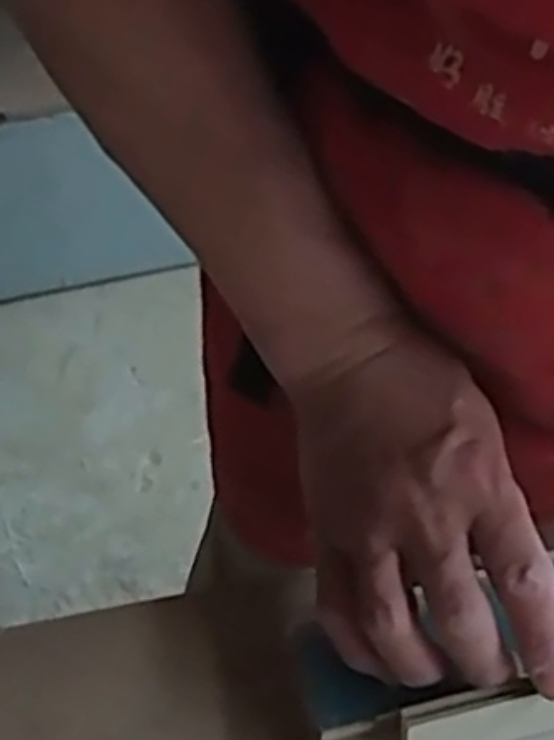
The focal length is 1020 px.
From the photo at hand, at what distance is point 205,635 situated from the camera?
1.545 feet

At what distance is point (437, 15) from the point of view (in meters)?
0.322

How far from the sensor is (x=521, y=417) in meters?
0.460

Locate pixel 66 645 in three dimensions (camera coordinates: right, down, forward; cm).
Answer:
(-10.0, 13.0, 47.4)

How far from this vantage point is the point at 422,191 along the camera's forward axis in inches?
15.31

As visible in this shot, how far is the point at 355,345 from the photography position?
1.411ft

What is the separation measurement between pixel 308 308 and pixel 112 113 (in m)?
0.105

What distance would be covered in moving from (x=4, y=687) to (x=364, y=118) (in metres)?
0.293

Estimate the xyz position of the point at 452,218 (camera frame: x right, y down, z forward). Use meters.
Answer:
(0.064, -0.053, 0.386)

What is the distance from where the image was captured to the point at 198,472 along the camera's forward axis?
4.639 ft

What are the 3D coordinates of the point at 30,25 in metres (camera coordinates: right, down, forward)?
(-0.087, -0.119, 0.394)

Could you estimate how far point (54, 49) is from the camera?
1.316ft

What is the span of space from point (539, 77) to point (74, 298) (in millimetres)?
1306

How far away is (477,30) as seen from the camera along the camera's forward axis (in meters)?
0.319

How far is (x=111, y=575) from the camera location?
1340mm
